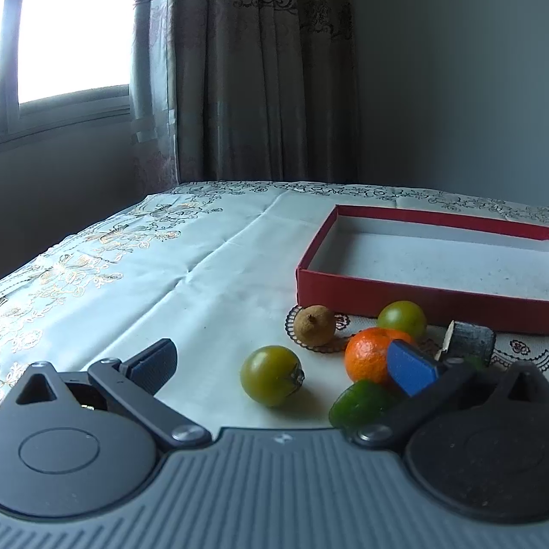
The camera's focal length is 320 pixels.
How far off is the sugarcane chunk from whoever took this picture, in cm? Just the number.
16.3

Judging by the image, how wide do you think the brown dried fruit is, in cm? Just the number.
2.9

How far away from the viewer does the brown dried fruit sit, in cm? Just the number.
20.6

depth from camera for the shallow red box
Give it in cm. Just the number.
21.2

